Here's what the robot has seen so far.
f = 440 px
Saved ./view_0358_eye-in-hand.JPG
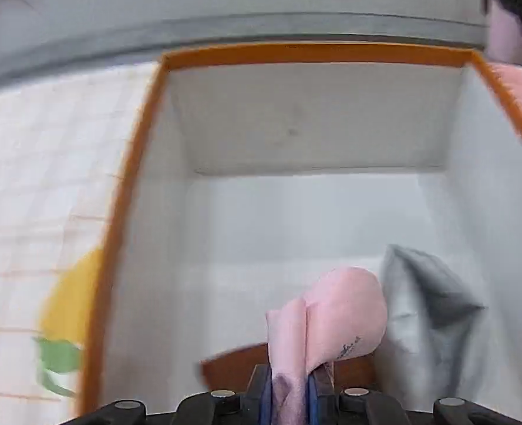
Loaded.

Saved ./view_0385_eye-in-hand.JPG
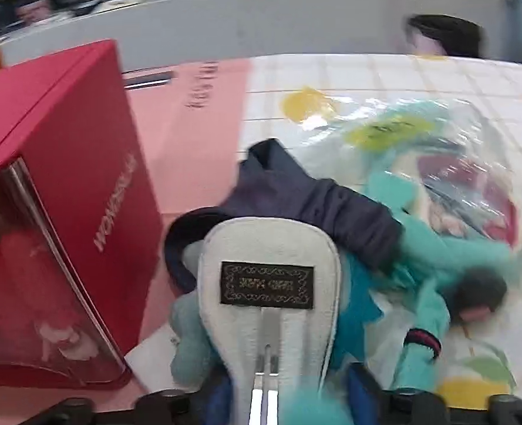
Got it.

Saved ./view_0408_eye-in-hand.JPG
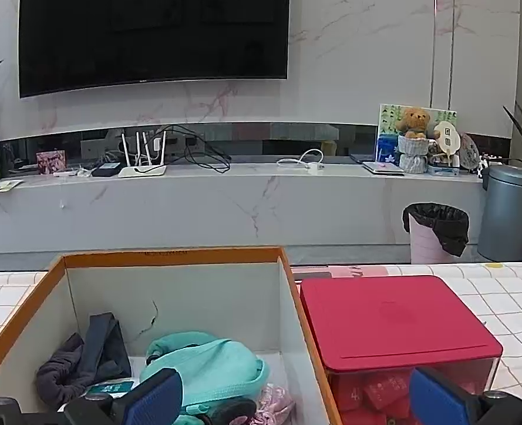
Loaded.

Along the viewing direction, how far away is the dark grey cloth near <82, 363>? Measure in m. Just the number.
0.326
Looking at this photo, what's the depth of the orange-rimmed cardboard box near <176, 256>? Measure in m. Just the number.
0.389
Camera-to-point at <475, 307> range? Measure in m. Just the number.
0.502
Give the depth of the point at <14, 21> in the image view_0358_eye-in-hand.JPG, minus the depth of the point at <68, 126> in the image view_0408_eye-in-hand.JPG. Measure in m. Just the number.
-0.399
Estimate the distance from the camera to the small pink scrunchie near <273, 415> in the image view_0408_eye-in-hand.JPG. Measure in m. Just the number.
0.286
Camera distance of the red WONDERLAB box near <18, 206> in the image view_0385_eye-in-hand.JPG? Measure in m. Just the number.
0.116
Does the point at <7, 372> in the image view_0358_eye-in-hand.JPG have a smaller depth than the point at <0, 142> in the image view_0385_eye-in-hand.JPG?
no
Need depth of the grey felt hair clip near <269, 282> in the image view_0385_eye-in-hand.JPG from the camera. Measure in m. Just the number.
0.149
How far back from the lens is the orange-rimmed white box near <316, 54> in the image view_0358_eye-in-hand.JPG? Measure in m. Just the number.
0.270
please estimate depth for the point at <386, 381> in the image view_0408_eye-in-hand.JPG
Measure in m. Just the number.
0.228
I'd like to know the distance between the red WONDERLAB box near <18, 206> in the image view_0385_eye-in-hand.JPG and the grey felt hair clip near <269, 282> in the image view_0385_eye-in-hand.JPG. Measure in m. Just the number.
0.086
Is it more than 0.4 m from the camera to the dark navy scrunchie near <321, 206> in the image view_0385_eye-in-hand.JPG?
no
